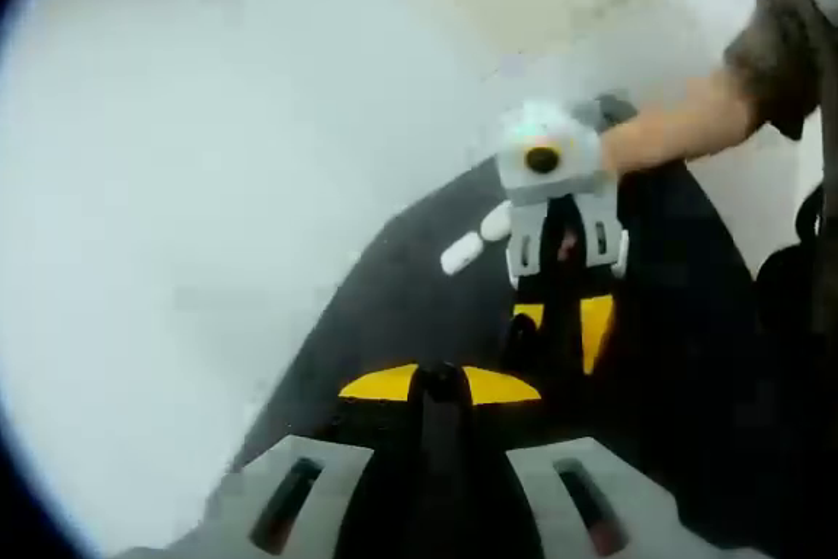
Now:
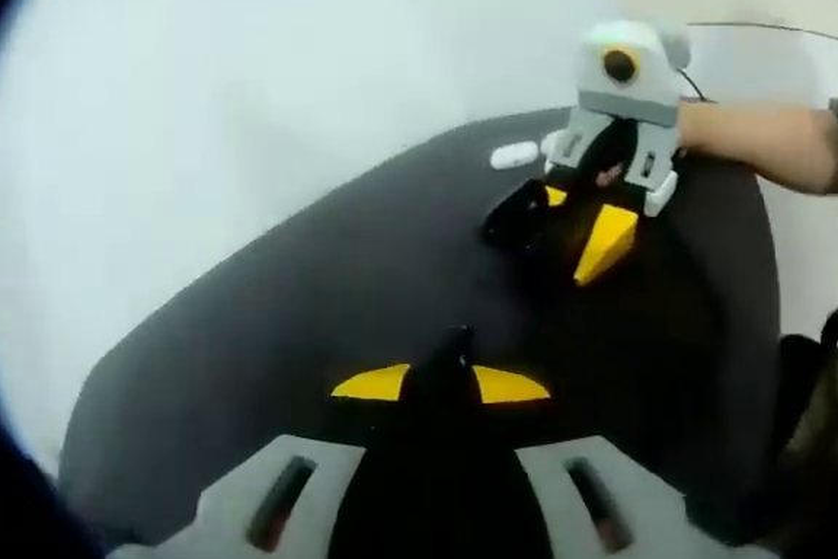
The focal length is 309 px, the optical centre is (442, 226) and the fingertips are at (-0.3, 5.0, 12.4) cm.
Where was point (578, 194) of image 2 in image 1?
[555, 302]
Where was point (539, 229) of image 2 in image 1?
[539, 353]
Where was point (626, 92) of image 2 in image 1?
[554, 177]
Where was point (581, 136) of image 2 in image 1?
[529, 236]
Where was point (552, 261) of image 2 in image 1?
[562, 373]
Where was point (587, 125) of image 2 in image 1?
[529, 222]
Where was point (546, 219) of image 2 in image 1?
[543, 345]
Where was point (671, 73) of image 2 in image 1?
[588, 135]
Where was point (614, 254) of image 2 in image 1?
[607, 336]
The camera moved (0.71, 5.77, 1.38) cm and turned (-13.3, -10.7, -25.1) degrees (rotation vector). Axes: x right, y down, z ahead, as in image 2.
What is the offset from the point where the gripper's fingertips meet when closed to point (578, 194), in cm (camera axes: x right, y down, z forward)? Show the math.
In image 1: (555, 302)
Lens distortion: too large to triangulate
Estimated depth ~ 18.6 cm
Right of the camera ~ 8.8 cm
Down from the camera ~ -2.1 cm
Offset = (right, down, depth) - fingertips = (8.8, -2.1, 18.6) - (-0.3, 5.0, 12.4) = (9.1, -7.1, 6.2) cm
Between the fingers? no
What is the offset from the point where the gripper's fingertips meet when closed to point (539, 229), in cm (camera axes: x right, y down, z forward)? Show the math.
In image 1: (539, 353)
Lens distortion: too large to triangulate
Estimated depth ~ 16.7 cm
Right of the camera ~ 5.4 cm
Down from the camera ~ 0.2 cm
Offset = (right, down, depth) - fingertips = (5.4, 0.2, 16.7) - (-0.3, 5.0, 12.4) = (5.7, -4.8, 4.3) cm
Between the fingers? no
